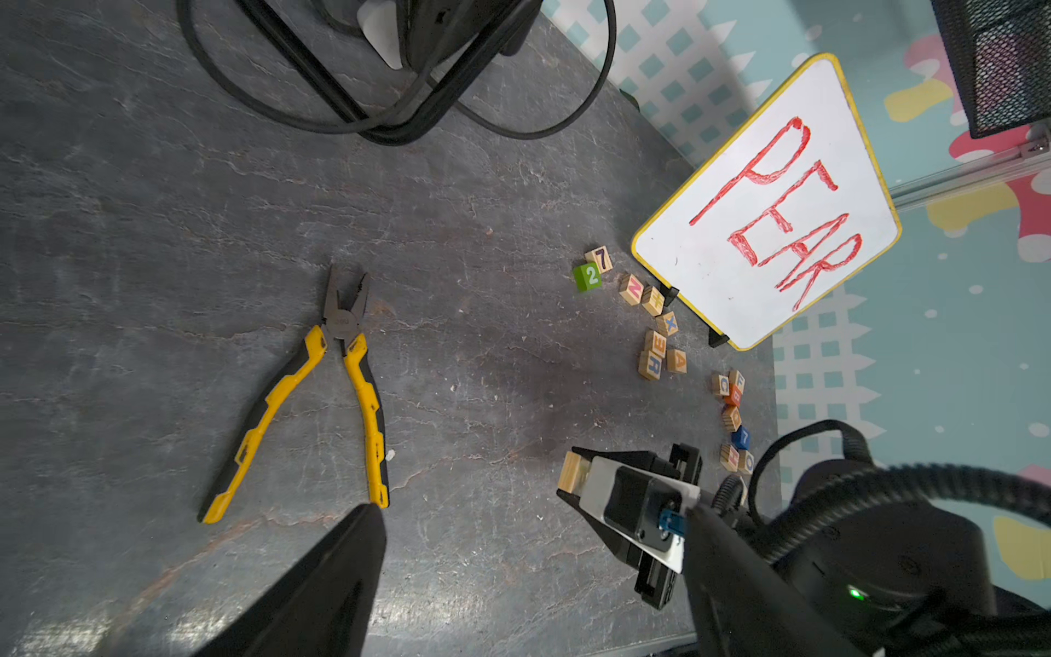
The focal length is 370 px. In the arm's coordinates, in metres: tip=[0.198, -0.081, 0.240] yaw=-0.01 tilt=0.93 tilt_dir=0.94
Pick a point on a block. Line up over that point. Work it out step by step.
Block: at (585, 275)
Going straight down, the gripper lands at: (341, 455)
Error right in the image ≈ 0.250 m
Error up in the image ≈ 0.182 m
Image right, in the arm's axes = (cos(yaw), sin(yaw)) = (cos(-0.01), sin(-0.01)) = (1.000, -0.010)
Image up, in the arm's axes = (-sin(yaw), cos(yaw)) = (0.010, 1.000)
Move = error right × image right + error up × image up = 0.250 × (1.000, -0.010) + 0.182 × (0.010, 1.000) = (0.252, 0.179) m
Target = tip + move = (0.198, -0.081) + (0.252, 0.179) = (0.450, 0.098) m
Distance to move = √(0.252² + 0.179²) = 0.309 m
Lined up to begin with (within 0.02 m)? 0.309 ≥ 0.02, so no
